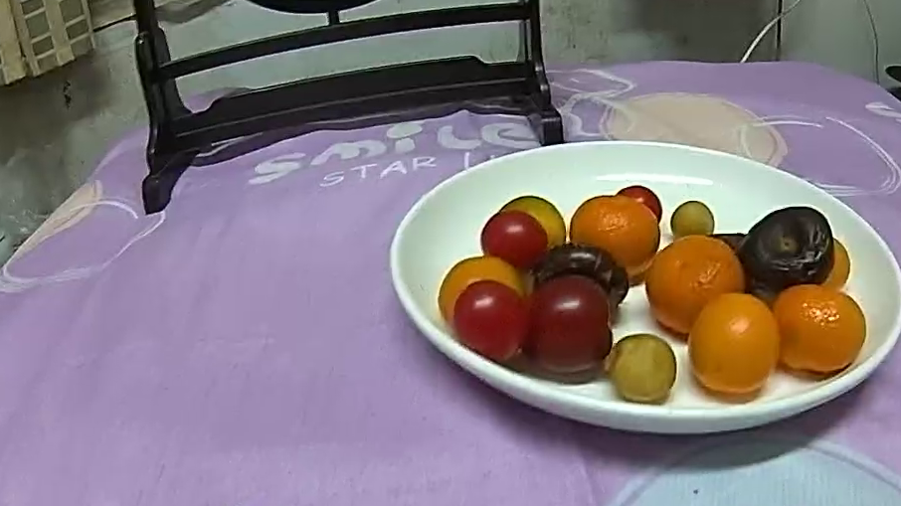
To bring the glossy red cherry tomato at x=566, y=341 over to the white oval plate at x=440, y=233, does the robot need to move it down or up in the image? up
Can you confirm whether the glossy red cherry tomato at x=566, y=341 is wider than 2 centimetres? yes
